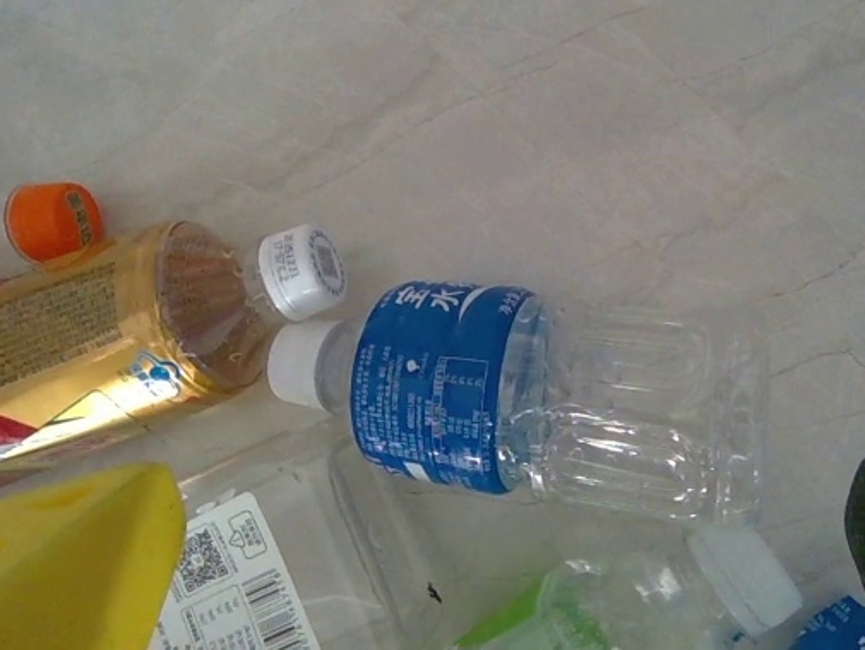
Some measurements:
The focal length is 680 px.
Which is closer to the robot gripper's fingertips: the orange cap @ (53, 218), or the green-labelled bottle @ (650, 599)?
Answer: green-labelled bottle
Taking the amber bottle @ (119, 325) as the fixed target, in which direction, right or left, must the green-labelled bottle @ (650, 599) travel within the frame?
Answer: left
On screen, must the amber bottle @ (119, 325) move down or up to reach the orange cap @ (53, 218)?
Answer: up
